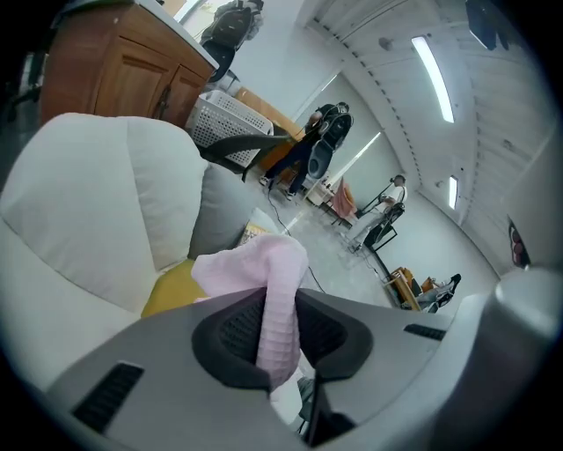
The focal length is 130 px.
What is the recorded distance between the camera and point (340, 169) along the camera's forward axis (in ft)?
10.134

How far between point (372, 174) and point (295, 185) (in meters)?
2.879

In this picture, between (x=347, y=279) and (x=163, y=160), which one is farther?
(x=347, y=279)

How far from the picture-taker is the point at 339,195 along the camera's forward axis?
8.977 ft

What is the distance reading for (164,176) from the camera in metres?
0.222

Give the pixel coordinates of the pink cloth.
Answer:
(263,263)

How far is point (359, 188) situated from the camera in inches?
137.20

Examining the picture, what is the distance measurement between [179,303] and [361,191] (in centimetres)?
443.0

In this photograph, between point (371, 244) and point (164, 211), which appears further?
point (371, 244)

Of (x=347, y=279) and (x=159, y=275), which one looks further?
(x=347, y=279)

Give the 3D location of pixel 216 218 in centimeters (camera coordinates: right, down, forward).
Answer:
(-19.2, -1.5, 38.3)

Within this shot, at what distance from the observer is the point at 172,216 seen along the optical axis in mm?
262

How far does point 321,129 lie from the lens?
4.320 feet

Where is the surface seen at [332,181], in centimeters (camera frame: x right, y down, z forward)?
(136.6, -108.3, 323.7)

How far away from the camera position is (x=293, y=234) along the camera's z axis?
1442mm

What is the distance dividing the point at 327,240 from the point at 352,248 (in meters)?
1.000

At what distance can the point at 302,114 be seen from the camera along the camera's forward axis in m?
2.178

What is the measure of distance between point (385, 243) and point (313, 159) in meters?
4.147
